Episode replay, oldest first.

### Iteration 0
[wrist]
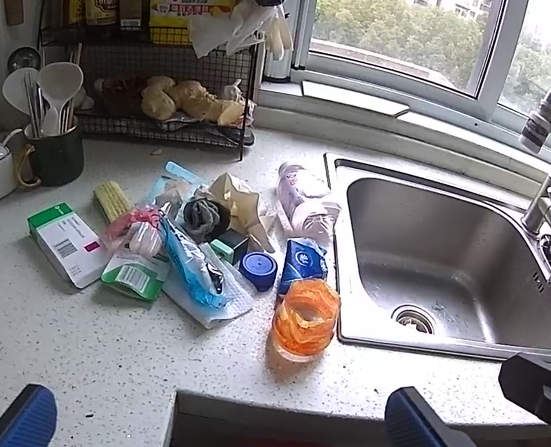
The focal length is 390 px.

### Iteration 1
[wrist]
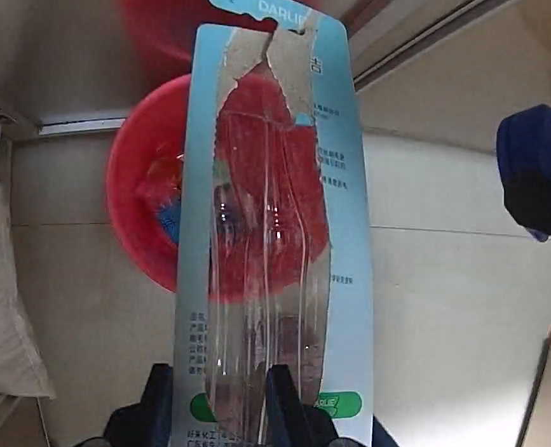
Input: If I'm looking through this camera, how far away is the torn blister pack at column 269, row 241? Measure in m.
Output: The distance from the camera to the torn blister pack at column 269, row 241 is 0.115 m.
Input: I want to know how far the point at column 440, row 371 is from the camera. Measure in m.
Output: The z-distance from the camera to the point at column 440, row 371 is 0.698 m.
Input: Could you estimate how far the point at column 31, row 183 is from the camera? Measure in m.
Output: The point at column 31, row 183 appears at a camera distance of 0.489 m.

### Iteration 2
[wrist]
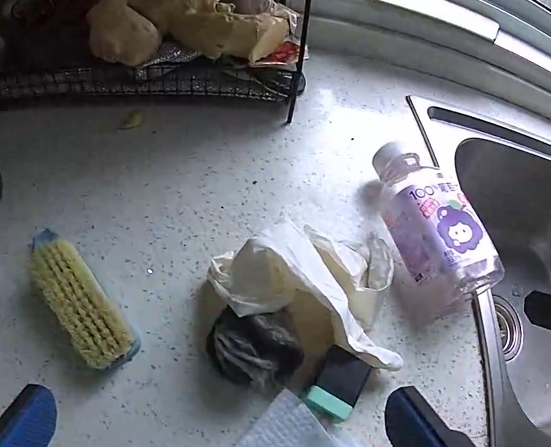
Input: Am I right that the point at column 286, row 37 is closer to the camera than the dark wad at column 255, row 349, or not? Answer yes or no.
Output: No
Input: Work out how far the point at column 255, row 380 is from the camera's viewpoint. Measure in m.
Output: The point at column 255, row 380 sits 0.199 m from the camera.
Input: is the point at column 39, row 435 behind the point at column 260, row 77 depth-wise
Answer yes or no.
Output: No
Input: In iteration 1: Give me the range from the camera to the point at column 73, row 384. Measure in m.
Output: By my estimate, the point at column 73, row 384 is 0.498 m from the camera.

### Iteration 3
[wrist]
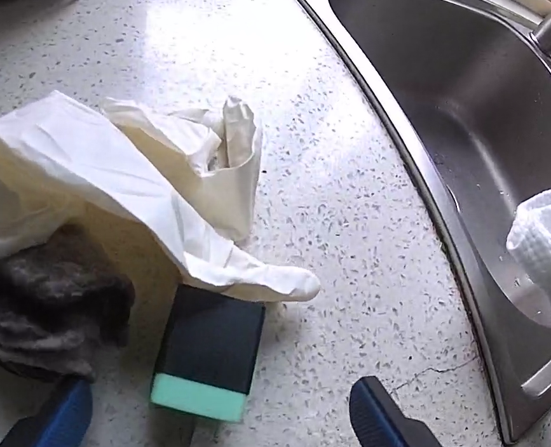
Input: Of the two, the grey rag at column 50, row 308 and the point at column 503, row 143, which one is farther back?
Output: Looking at the grey rag at column 50, row 308 and the point at column 503, row 143, the one further back is the point at column 503, row 143.

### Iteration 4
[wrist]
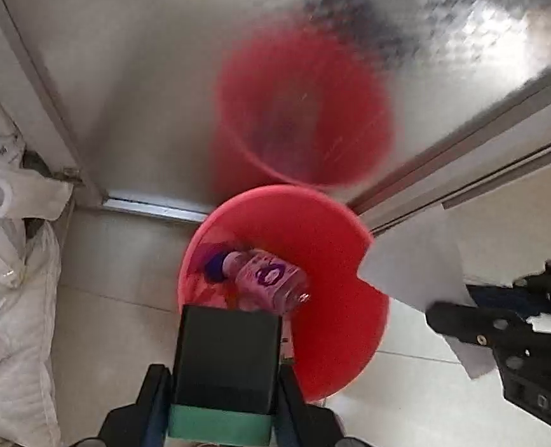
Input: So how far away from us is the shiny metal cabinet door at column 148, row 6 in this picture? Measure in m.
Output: The camera is separated from the shiny metal cabinet door at column 148, row 6 by 0.171 m.
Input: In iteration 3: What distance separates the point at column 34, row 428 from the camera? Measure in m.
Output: The estimated depth of the point at column 34, row 428 from the camera is 0.068 m.
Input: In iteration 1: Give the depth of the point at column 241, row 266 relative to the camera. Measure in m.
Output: The distance from the camera to the point at column 241, row 266 is 0.111 m.
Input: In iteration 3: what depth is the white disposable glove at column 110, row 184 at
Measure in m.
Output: The scene depth at the white disposable glove at column 110, row 184 is 0.087 m.
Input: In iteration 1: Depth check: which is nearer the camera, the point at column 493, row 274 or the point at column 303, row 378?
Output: Out of the point at column 493, row 274 and the point at column 303, row 378, closest to the camera is the point at column 303, row 378.
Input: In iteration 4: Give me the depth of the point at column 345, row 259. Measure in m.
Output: The camera is separated from the point at column 345, row 259 by 0.423 m.
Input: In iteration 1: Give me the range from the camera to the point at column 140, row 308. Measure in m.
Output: The distance from the camera to the point at column 140, row 308 comes out to 0.533 m.
